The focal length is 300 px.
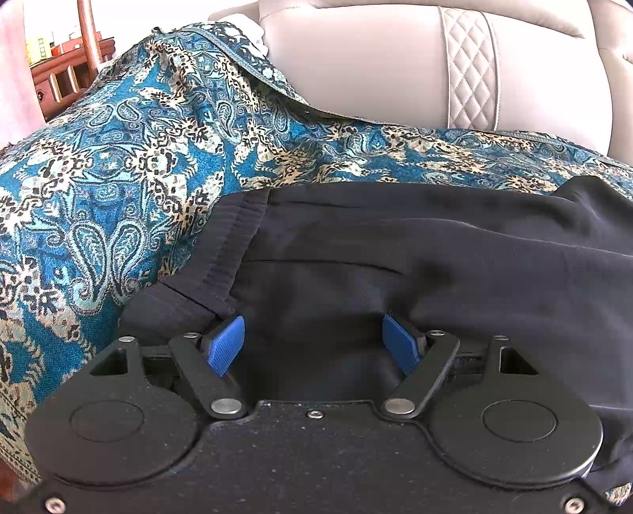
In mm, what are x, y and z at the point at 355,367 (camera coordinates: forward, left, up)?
(128, -19, -55)

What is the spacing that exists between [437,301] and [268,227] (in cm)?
12.2

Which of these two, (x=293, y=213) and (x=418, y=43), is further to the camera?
(x=418, y=43)

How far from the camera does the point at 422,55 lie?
36.0 cm

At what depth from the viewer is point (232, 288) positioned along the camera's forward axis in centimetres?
17.5

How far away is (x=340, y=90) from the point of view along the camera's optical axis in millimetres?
424

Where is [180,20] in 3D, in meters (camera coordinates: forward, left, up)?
(0.659, 0.429, 0.733)

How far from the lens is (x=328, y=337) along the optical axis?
0.14 meters

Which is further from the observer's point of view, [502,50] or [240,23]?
[240,23]

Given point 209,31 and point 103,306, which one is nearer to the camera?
point 103,306

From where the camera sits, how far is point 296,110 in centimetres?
43.2

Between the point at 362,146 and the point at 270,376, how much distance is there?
1.005 ft

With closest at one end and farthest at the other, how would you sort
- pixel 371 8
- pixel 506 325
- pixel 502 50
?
pixel 506 325, pixel 502 50, pixel 371 8

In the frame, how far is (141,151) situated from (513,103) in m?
0.51

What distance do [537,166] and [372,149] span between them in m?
0.22

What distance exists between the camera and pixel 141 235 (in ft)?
0.71

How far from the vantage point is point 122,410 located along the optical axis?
0.163 ft

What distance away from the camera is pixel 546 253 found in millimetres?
146

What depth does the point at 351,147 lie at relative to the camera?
0.35 meters

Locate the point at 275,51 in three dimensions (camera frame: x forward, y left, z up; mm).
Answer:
(433, 70, 349)

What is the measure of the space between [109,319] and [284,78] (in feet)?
1.34

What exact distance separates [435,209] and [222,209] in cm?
16.2

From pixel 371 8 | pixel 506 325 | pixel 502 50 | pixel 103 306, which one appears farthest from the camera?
pixel 371 8
